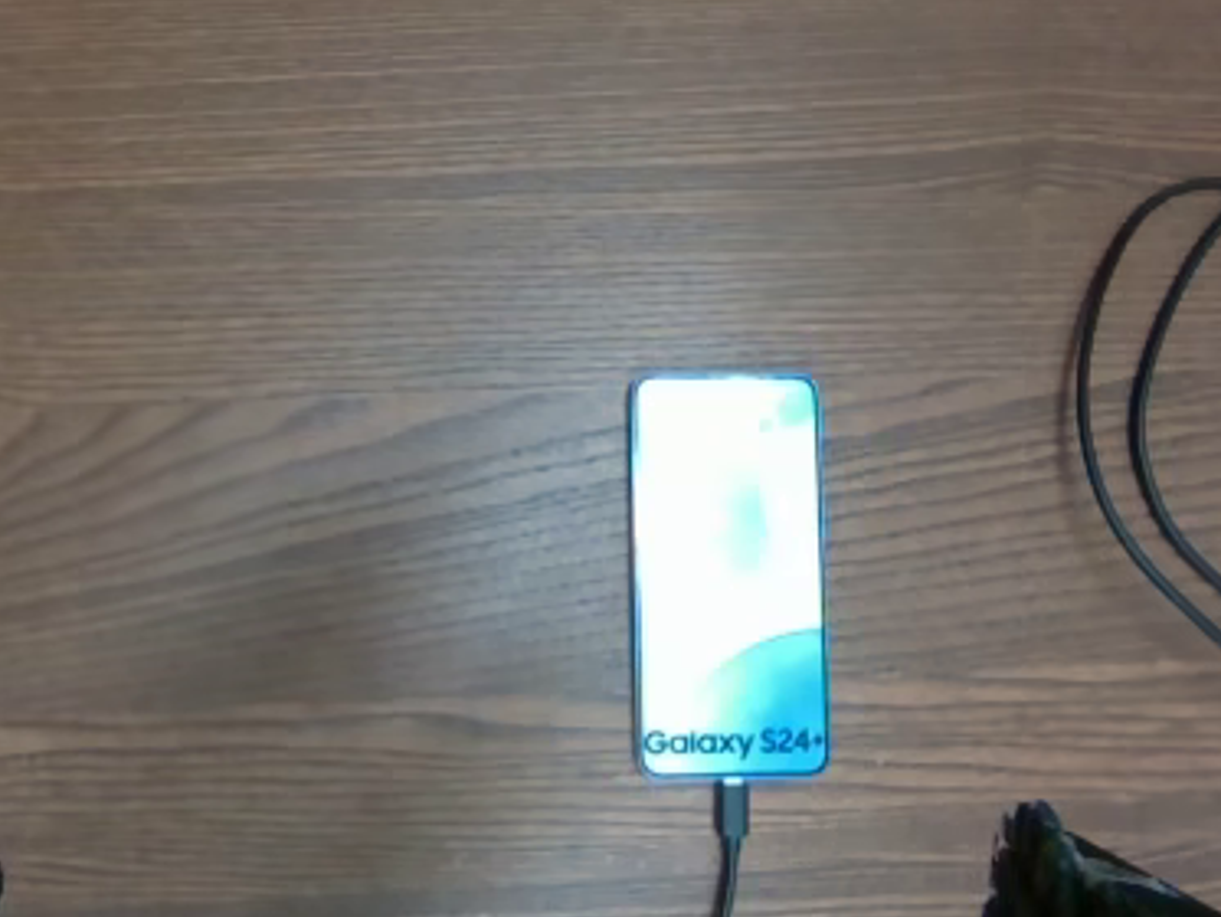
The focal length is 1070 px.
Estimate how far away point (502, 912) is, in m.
0.409
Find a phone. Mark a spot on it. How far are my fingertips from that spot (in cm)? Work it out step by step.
Where the fingertips would meet: at (490, 876), depth ≈ 9.5 cm
Phone: at (728, 443), depth ≈ 41.9 cm
Forward = object depth - fingertip depth = 41.9 - 9.5 = 32.4 cm
Right of the fingertips ≈ 9.0 cm
Down from the fingertips ≈ -5.6 cm
Total distance = sqrt(forward^2 + right^2 + down^2) = sqrt(32.4^2 + 9.0^2 + (-5.6)^2) = 34.1 cm
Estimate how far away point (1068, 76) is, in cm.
45.1
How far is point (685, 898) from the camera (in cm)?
41.3
